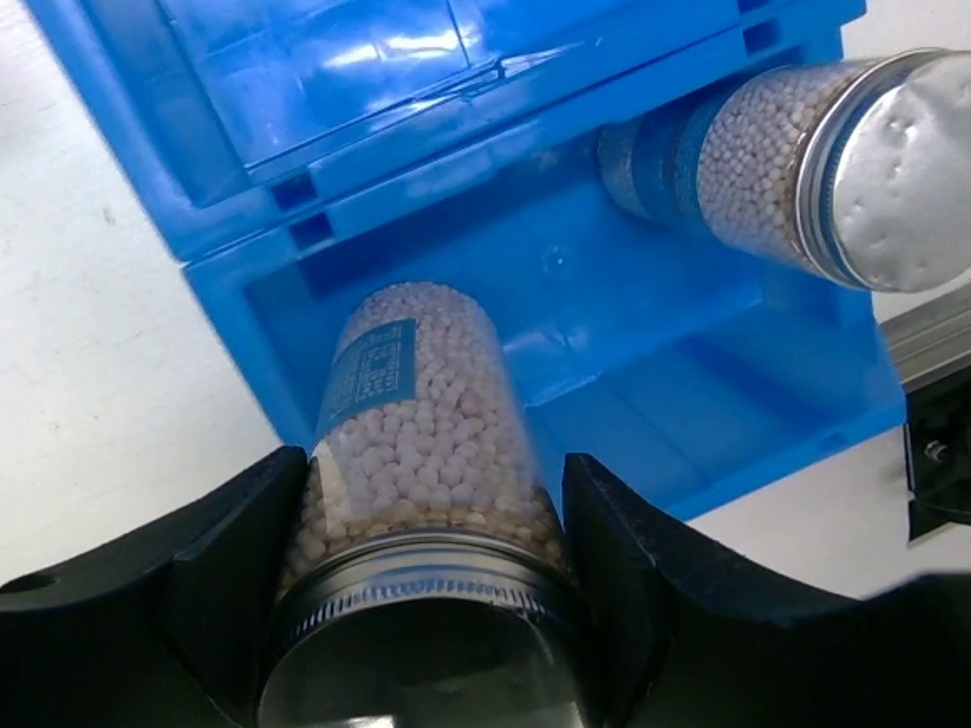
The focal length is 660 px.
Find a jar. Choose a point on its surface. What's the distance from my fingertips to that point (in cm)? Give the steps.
Where the fingertips would meet: pixel (434, 466), depth ≈ 14.9 cm
Jar: pixel (849, 171), depth ≈ 15.5 cm
Ahead = object depth - fingertip depth = 15.5 - 14.9 = 0.6 cm
Right of the fingertips ≈ 9.9 cm
Down from the fingertips ≈ -6.9 cm
Straight-line distance = sqrt(ahead^2 + right^2 + down^2) = sqrt(0.6^2 + 9.9^2 + (-6.9)^2) = 12.1 cm
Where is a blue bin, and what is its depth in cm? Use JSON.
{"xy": [708, 368], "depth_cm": 30.4}
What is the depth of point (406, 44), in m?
0.26
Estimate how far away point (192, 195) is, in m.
0.17
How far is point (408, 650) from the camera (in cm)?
9.4
